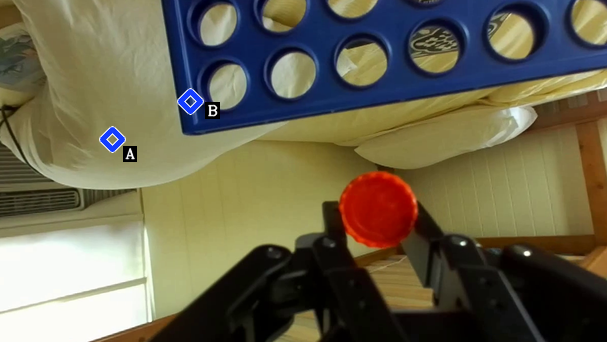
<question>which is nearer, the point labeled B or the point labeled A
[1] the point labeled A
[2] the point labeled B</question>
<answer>[2]</answer>
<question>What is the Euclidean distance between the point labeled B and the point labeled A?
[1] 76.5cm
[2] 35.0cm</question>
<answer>[2]</answer>
